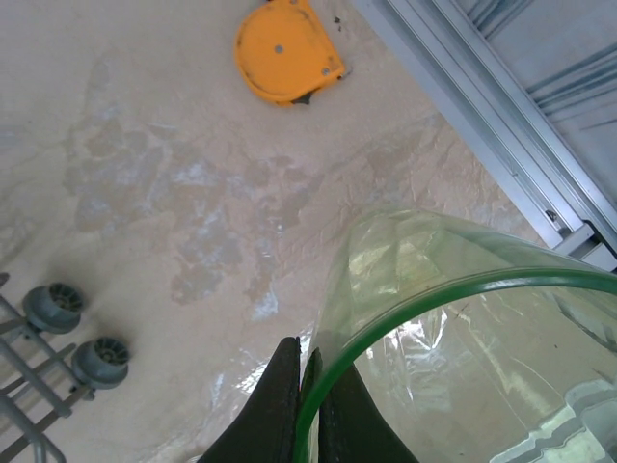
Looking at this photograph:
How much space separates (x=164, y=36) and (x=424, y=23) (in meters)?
0.18

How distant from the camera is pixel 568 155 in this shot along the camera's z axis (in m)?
0.27

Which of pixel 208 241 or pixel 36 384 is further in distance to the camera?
pixel 208 241

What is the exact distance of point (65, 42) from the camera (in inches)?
9.91

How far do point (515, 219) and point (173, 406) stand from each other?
0.892 feet

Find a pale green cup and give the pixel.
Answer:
(464, 338)

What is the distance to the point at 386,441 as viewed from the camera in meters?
0.06

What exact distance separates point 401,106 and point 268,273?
143 mm

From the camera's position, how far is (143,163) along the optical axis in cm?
25.7

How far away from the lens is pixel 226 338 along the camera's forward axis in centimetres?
26.5

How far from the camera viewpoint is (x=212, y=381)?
10.53 inches

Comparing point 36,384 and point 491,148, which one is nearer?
point 36,384

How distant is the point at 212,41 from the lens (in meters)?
0.25

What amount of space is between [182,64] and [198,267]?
13.7 centimetres

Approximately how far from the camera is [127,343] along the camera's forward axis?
267mm

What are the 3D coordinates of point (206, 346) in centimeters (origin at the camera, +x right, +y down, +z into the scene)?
(-7.0, 8.2, 26.6)

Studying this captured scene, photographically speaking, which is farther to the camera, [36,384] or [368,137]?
[368,137]

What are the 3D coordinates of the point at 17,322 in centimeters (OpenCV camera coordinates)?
(-16.2, 5.3, 21.1)
